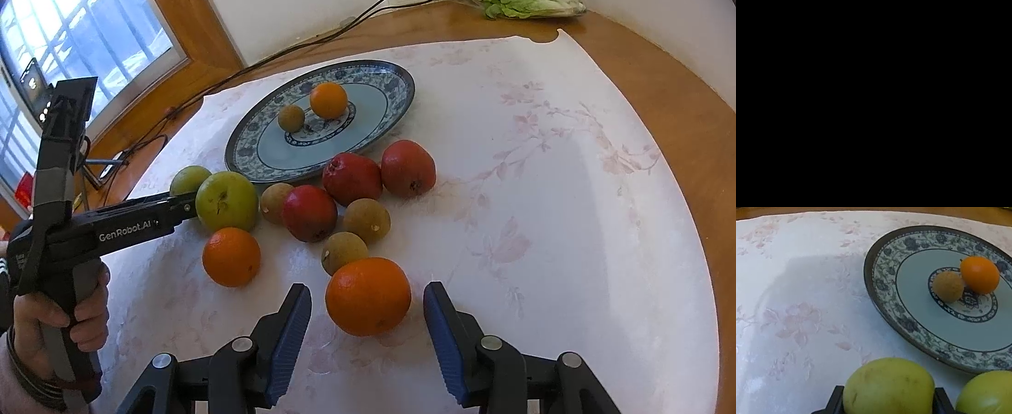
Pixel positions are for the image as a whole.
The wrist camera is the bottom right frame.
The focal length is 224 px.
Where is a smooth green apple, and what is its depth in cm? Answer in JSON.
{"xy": [888, 402], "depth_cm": 9.1}
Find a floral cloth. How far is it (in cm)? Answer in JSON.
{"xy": [751, 312], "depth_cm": 14.9}
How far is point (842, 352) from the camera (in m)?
0.142
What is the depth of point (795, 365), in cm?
13.2
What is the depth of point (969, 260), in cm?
17.7
